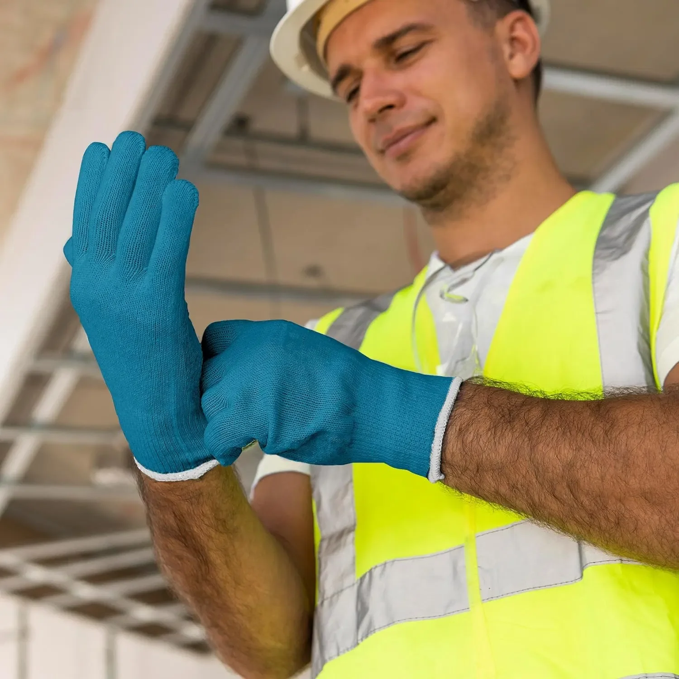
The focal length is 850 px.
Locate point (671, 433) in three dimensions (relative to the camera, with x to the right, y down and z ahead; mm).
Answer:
(364, 103, 930)

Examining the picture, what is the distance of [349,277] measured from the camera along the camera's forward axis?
4730mm

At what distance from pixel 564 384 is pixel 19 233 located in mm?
2673

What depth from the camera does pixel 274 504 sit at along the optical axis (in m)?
1.57

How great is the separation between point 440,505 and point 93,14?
2139 millimetres

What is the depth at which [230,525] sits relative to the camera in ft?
4.10

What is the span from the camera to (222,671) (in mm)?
9180

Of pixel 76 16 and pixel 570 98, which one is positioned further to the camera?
pixel 570 98

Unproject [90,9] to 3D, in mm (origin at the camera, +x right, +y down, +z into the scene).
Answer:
(-790, -1047, 2695)

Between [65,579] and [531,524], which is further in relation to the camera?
[65,579]

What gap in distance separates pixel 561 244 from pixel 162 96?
168 cm

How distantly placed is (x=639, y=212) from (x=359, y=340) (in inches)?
22.0

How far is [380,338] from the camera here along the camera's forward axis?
1562 mm

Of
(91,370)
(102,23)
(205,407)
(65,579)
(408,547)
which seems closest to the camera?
(205,407)

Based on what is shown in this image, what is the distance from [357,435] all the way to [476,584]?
0.32 m

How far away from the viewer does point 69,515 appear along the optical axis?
25.0 ft

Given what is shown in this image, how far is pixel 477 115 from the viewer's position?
161 centimetres

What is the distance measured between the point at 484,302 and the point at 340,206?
9.16 ft

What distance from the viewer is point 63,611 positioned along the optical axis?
822 centimetres

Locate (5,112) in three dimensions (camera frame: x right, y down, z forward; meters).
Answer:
(-1.21, -0.82, 3.09)

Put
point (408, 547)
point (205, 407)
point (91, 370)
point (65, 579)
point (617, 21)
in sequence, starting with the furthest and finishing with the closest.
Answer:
point (65, 579) > point (91, 370) > point (617, 21) > point (408, 547) > point (205, 407)

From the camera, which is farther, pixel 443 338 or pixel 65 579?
pixel 65 579

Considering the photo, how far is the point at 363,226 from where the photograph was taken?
4.31 m
